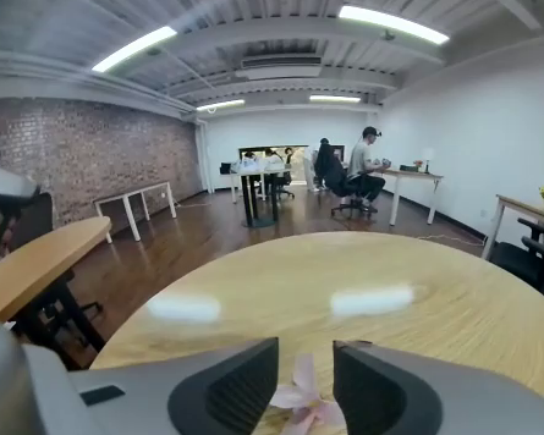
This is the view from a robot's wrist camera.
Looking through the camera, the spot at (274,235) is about 2205 millimetres away.
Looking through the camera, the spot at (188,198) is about 5337 millimetres away.
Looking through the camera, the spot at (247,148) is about 5727 millimetres away.
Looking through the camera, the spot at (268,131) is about 5497 millimetres away.
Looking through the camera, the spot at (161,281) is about 1485 millimetres away.
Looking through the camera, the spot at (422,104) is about 2580 millimetres away.
